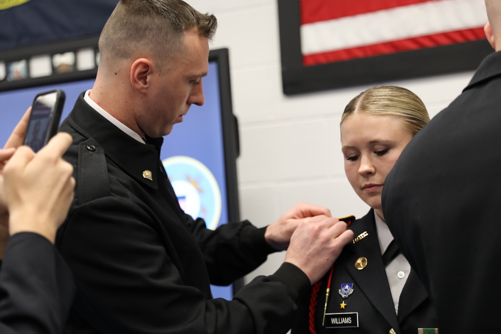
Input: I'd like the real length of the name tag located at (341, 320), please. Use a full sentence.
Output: Tip to tip, the name tag located at (341, 320) measures about 0.08 m.
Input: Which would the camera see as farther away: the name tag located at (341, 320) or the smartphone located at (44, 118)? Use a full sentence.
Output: Looking at the name tag located at (341, 320) and the smartphone located at (44, 118), the one further back is the name tag.
